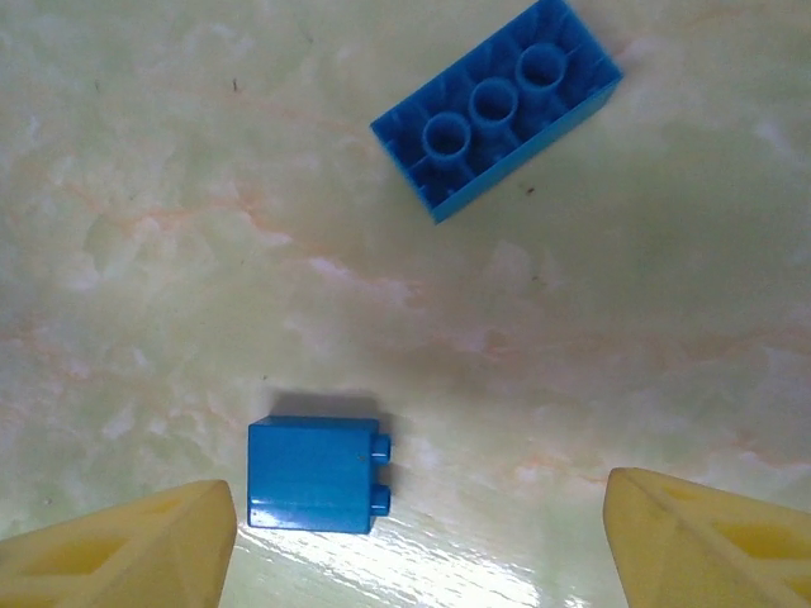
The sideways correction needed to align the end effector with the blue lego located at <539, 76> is 3.6 centimetres to the right.
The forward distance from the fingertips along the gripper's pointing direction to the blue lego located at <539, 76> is 8.8 centimetres.
